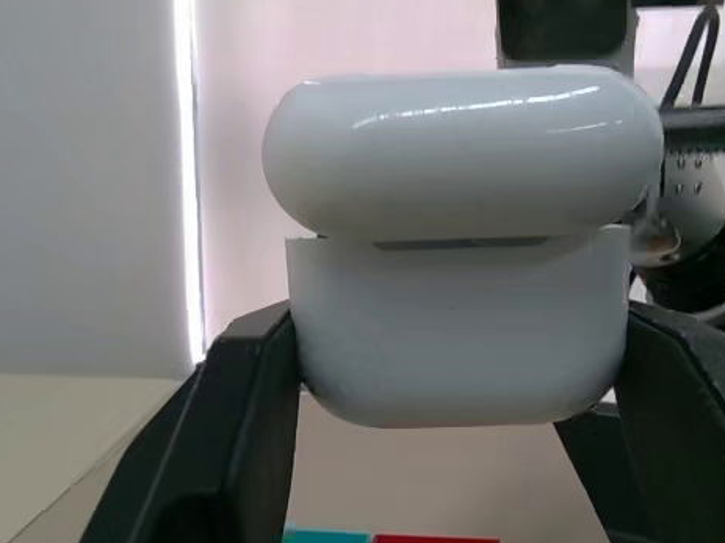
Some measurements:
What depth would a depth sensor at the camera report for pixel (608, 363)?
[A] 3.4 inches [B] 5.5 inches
[A]
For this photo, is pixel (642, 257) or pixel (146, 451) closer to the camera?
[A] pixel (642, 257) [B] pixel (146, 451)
[B]
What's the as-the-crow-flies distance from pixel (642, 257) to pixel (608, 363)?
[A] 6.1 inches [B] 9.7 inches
[B]
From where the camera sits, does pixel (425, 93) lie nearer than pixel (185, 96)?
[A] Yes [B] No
[A]
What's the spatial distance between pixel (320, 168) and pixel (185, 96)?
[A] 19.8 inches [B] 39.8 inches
[B]
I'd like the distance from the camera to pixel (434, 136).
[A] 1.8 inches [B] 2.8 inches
[B]
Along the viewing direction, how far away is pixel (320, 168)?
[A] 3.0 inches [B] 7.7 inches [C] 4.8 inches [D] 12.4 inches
[A]
